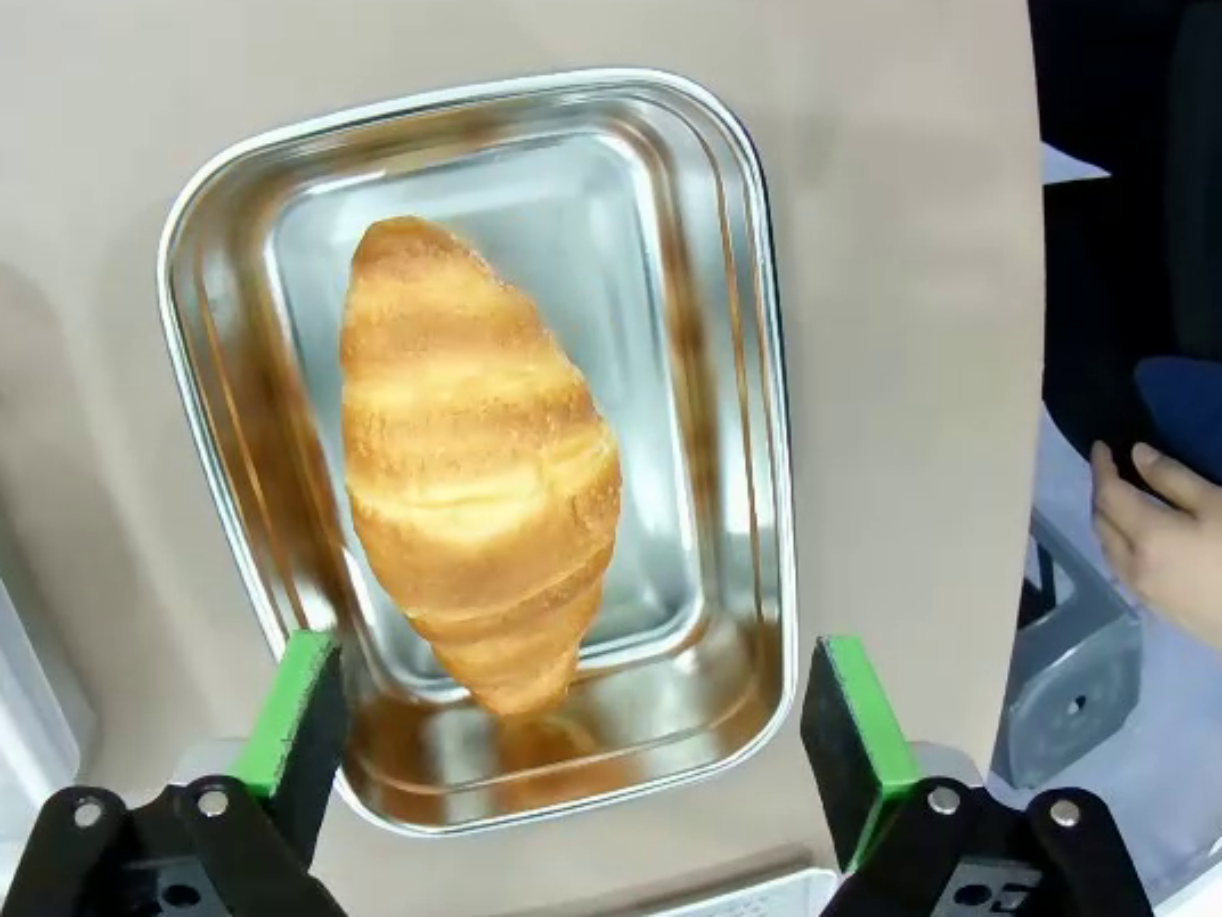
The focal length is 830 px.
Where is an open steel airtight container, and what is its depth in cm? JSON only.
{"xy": [755, 382], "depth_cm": 18.7}
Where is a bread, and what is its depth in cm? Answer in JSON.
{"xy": [477, 455], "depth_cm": 18.5}
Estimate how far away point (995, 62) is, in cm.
22.0
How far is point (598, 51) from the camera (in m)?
0.204
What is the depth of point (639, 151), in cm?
20.3
